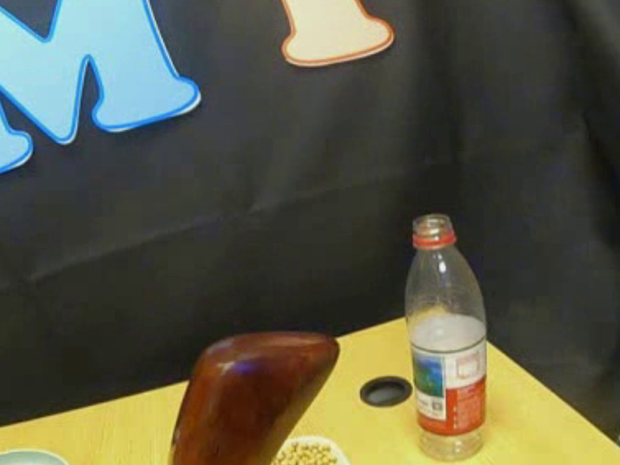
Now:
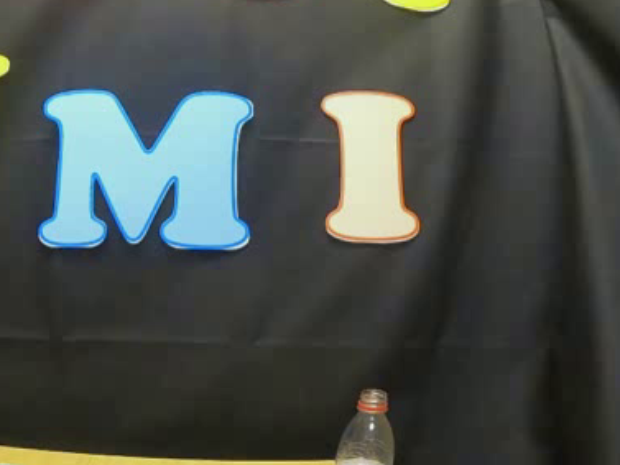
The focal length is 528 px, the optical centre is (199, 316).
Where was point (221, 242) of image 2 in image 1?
[169, 108]
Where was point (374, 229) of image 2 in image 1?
[341, 46]
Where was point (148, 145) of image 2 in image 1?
[44, 33]
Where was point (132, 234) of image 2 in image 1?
[62, 133]
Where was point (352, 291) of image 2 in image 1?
[344, 117]
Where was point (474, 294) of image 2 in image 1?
[483, 97]
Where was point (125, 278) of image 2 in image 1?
[74, 185]
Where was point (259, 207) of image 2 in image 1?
[198, 58]
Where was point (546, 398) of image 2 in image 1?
[607, 198]
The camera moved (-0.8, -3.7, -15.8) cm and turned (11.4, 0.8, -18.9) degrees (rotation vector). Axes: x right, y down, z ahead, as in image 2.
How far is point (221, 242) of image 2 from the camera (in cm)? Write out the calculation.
Same point in image 1: (169, 108)
Lens distortion: too large to triangulate
Estimated depth ~ 85.2 cm
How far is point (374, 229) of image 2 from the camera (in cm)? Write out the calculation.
Same point in image 1: (341, 46)
Lens distortion: too large to triangulate
Estimated depth ~ 83.2 cm
